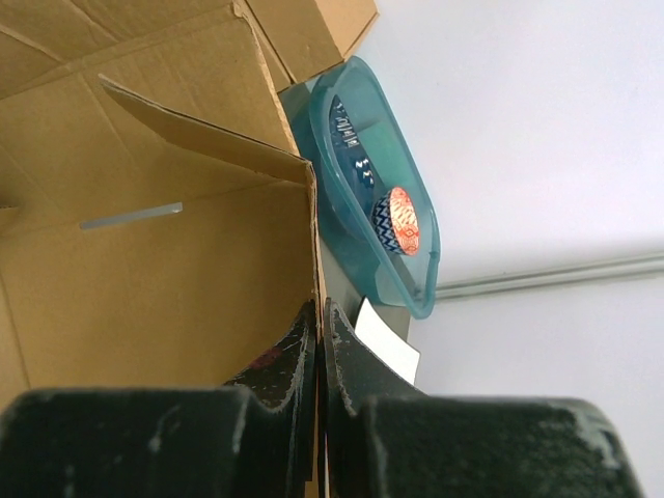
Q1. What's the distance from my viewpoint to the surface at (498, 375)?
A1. Looks like 67.5 cm.

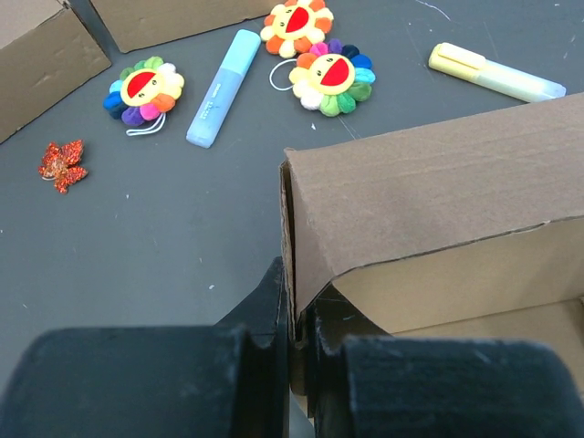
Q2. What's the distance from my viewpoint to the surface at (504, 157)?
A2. Looks like 10.1 cm.

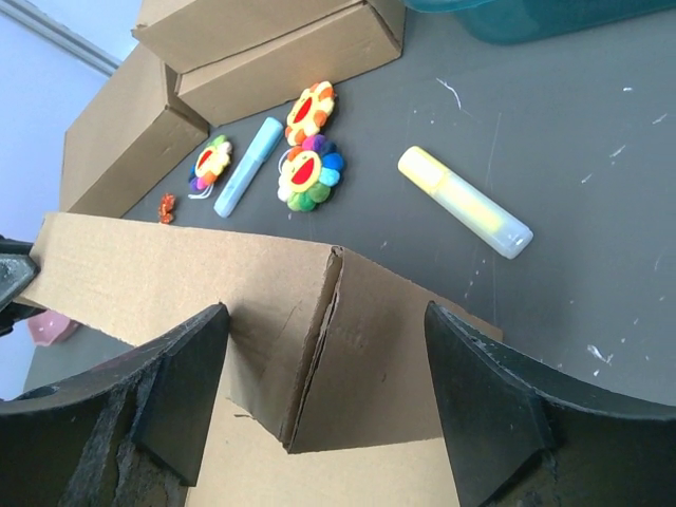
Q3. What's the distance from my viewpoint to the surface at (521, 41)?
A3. Looks like 30.1 cm.

